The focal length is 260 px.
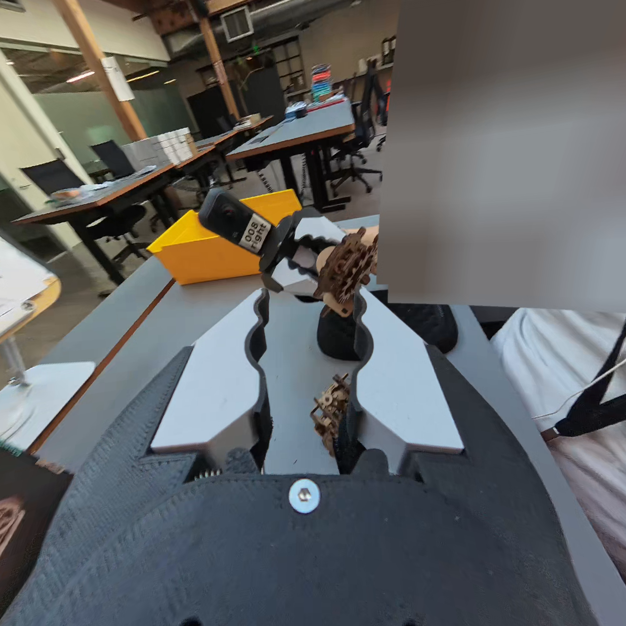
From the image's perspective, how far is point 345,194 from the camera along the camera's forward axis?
3089 mm

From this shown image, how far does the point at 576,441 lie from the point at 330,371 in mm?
241

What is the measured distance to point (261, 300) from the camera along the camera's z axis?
0.399 feet

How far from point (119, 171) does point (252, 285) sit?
3.760 metres

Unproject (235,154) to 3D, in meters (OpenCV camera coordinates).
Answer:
(-0.455, -0.932, 1.544)

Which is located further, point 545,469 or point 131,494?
point 545,469

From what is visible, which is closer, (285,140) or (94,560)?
(94,560)

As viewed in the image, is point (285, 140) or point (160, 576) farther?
point (285, 140)

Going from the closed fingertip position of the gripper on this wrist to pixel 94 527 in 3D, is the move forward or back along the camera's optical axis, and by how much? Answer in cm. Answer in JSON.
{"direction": "back", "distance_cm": 10.3}

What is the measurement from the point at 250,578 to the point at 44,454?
463mm

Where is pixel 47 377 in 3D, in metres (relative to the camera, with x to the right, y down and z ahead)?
(-0.449, 0.110, 0.445)

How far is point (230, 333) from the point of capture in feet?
0.326

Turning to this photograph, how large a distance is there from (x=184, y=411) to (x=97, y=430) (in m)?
0.390

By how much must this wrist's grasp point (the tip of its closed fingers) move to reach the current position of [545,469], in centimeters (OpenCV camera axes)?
(19.4, 14.5, 6.6)

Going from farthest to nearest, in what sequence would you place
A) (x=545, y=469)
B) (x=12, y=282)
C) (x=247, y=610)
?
(x=12, y=282) → (x=545, y=469) → (x=247, y=610)

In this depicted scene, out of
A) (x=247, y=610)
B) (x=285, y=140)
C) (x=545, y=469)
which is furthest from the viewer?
(x=285, y=140)

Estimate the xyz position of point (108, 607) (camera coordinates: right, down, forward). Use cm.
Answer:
(-3.0, 4.3, 3.8)

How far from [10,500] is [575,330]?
54.3 cm

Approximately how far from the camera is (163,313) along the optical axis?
0.529 meters

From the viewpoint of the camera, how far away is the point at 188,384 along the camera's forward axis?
78 millimetres

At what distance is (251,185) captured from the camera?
4374mm

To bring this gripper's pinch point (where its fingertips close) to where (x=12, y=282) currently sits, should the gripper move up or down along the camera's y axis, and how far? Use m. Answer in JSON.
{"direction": "up", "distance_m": 0.026}

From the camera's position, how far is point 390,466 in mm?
67

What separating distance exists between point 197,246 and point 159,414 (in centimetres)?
51.3

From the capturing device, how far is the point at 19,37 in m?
3.601

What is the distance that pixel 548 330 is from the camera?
0.931 ft

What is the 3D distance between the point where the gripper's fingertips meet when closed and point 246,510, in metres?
0.117
